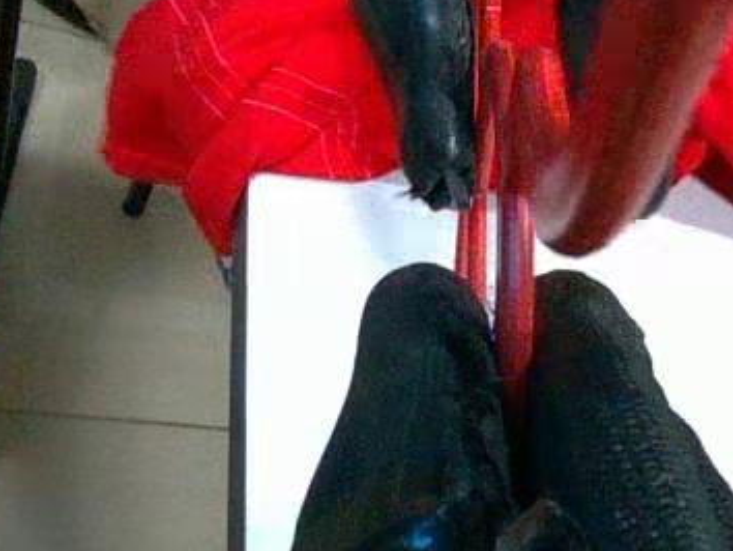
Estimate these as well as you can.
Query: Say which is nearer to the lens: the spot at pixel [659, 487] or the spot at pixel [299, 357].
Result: the spot at pixel [659, 487]
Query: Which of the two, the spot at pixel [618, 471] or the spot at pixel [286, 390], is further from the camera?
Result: the spot at pixel [286, 390]
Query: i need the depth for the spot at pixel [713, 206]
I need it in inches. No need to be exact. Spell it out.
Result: seventeen inches
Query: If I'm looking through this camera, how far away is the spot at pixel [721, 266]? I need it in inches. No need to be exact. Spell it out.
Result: sixteen inches
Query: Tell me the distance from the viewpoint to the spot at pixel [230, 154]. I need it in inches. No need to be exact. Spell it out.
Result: thirteen inches
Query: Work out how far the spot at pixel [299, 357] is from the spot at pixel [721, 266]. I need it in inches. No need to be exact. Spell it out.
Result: nine inches
